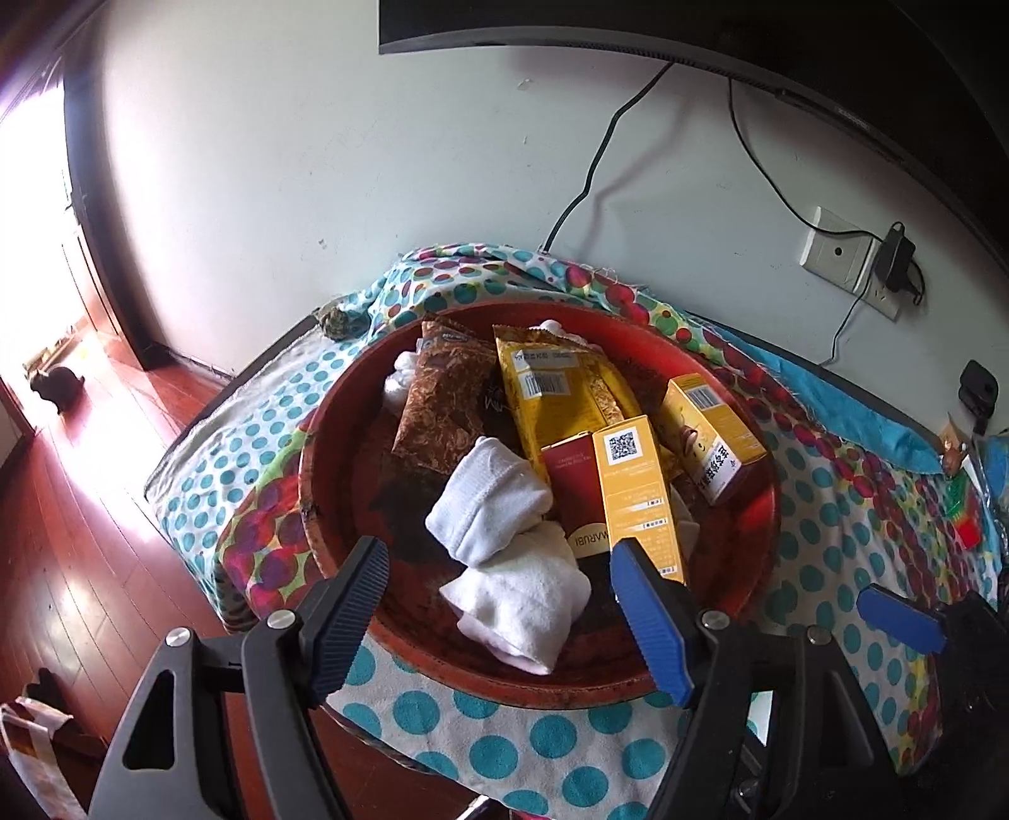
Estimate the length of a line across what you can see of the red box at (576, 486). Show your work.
Actual size ≈ 6.1 cm
Edges: (565, 439), (593, 554)
Size in the image = √((593 − 565)² + (554 − 439)²) = 118 px
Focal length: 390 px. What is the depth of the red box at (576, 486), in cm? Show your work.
Distance from the camera = focal length × actual size / size in the image = 390 × 6.1 / 118 = 20.2 cm
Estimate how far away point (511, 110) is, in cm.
34.5
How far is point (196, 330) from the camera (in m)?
1.019
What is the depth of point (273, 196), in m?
0.544
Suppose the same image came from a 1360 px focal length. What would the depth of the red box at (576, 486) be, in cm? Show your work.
Distance from the camera = focal length × actual size / size in the image = 1360 × 6.1 / 118 = 70.3 cm
